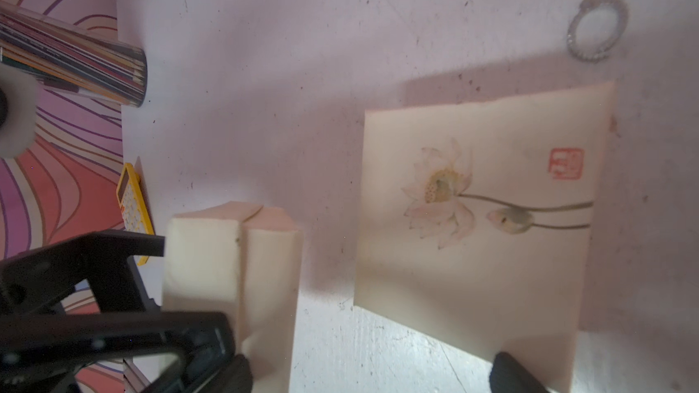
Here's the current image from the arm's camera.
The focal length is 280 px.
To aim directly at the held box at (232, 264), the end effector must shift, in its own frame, up.
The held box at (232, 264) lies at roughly 3.8 inches from the camera.
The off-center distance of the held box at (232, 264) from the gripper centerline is 2.0 inches left.
